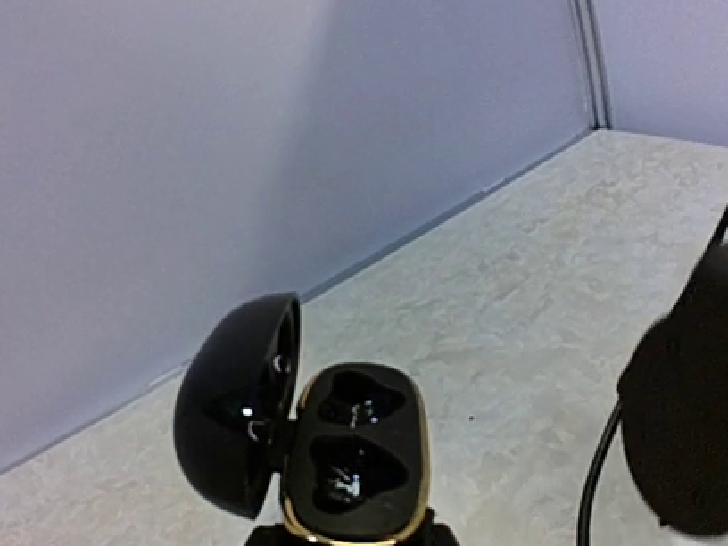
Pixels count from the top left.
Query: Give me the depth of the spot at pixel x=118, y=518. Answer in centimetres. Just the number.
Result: 45.8
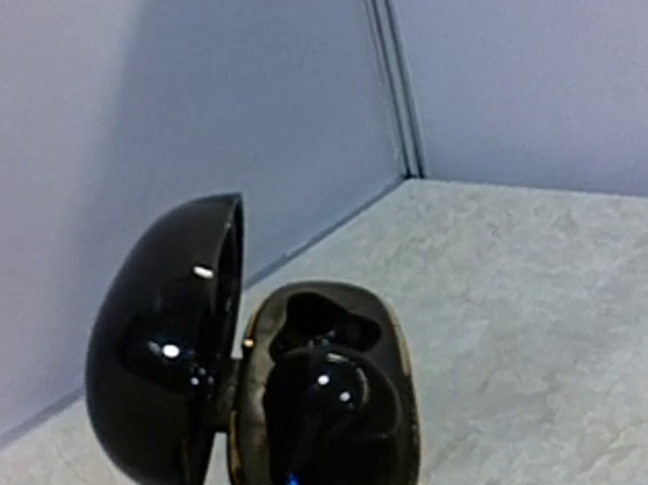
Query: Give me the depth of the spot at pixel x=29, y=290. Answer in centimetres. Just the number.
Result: 69.2
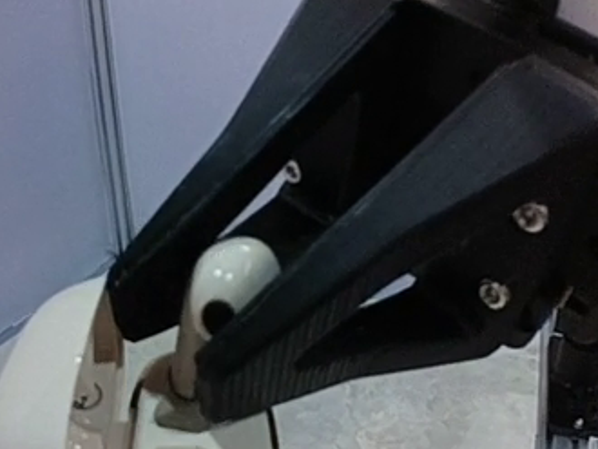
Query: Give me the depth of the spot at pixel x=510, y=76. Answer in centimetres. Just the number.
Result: 10.1
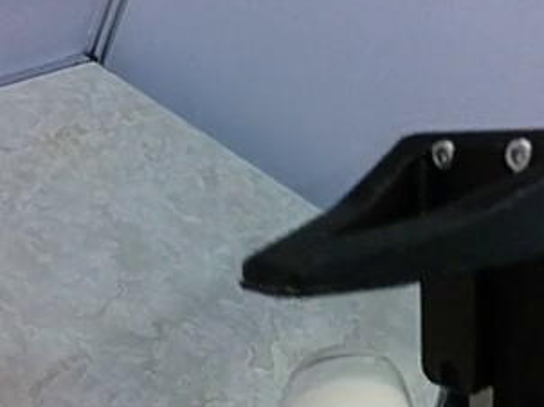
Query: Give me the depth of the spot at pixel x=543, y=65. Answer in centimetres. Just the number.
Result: 75.9
